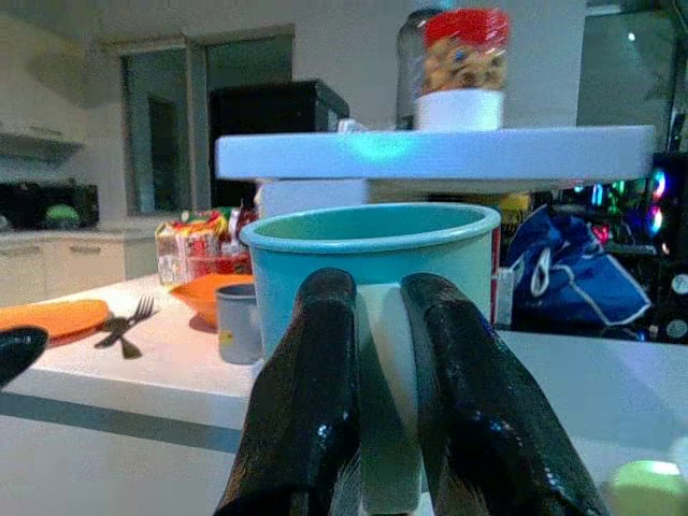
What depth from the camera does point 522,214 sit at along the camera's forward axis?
41.12 inches

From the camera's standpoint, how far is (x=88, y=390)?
47.8 centimetres

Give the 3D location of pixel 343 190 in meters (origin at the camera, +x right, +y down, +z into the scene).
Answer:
(0.000, -0.053, 0.371)

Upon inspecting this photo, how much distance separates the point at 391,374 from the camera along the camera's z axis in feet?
0.289

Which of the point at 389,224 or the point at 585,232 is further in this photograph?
the point at 585,232

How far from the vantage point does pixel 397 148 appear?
13.81 inches

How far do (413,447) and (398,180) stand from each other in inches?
11.53

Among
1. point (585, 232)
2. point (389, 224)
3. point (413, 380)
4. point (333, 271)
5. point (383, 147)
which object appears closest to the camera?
point (413, 380)

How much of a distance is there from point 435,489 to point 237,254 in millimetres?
865

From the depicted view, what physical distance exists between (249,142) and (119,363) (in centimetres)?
31.1

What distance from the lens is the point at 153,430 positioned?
1.564ft

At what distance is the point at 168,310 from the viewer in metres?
0.769

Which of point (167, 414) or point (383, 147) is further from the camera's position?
point (167, 414)

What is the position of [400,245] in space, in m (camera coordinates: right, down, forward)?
(0.014, -0.002, 0.109)

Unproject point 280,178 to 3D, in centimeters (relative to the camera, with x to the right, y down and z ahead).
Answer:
(-5.6, -6.6, 38.7)

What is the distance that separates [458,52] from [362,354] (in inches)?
18.96

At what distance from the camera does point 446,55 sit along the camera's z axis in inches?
19.42

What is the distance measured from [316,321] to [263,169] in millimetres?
329

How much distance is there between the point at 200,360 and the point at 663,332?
112.7 centimetres

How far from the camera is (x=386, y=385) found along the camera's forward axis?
0.289ft

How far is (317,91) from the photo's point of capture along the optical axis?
954 mm

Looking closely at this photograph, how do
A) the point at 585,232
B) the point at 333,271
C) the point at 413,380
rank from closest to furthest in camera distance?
the point at 413,380
the point at 333,271
the point at 585,232

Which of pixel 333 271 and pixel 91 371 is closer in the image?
pixel 333 271
